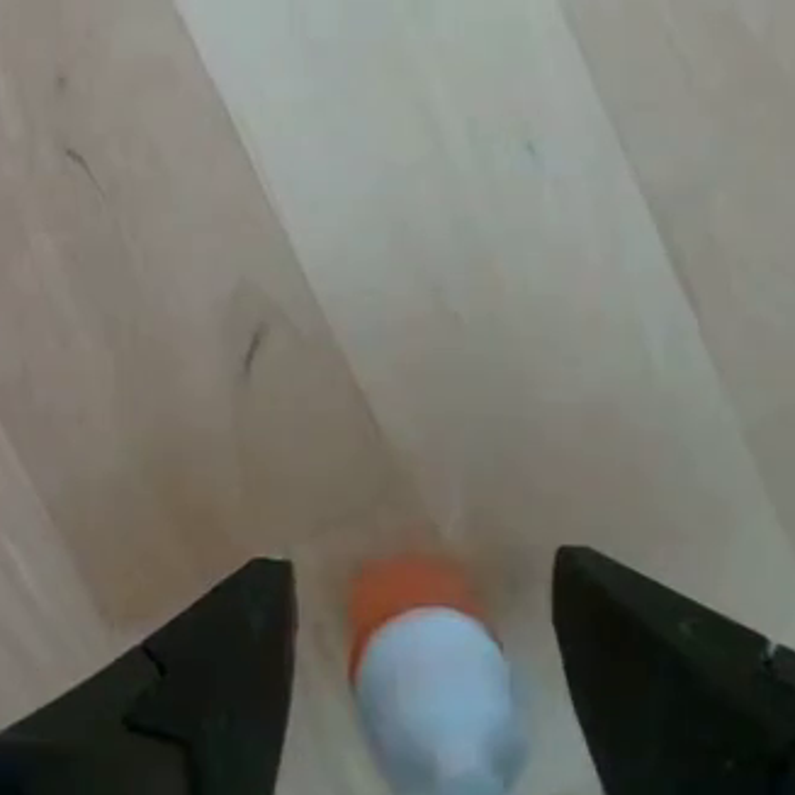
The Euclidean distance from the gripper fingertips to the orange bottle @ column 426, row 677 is one inch.
